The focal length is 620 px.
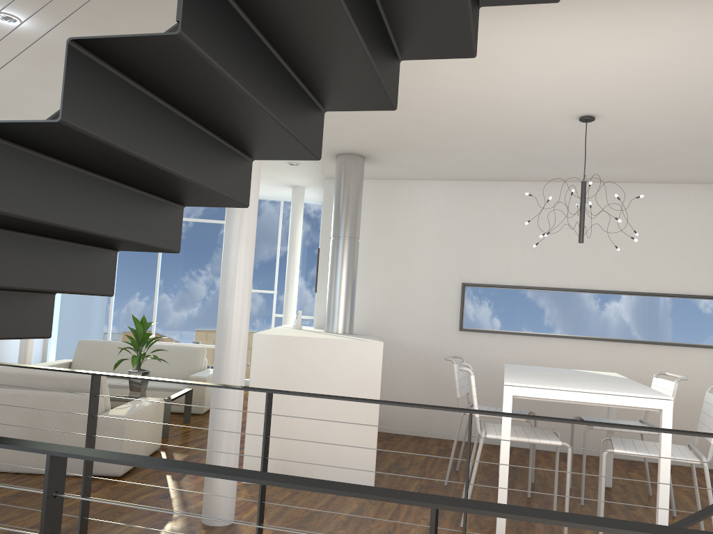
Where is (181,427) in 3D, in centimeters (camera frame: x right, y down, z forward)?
(-139, 115, 491)

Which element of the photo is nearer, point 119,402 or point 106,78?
point 106,78

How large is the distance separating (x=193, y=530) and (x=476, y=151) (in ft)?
10.0

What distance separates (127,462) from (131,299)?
7250mm

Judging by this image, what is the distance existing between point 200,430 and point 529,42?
12.2ft

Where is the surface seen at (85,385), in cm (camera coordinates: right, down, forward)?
(-152, 58, 347)

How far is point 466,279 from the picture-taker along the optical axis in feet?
17.1

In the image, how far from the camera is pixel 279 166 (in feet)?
20.0

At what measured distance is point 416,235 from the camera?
17.6 feet

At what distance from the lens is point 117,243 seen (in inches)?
75.2

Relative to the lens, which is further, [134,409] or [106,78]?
[134,409]

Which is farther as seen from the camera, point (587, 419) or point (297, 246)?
point (297, 246)

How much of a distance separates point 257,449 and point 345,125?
2.07 metres

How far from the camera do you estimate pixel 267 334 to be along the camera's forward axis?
3.53 metres

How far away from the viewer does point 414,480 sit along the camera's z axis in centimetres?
378

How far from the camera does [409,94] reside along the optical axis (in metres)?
3.35

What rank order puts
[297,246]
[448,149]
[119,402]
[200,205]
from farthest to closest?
[297,246] > [119,402] > [448,149] > [200,205]

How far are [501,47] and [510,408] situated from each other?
5.25ft

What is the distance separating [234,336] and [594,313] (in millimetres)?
3359

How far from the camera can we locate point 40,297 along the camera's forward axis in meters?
2.19

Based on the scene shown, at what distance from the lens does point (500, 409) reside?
3965mm

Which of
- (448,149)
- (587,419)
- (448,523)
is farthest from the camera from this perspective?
(448,149)

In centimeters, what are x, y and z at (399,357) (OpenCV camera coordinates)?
(37, 64, 532)
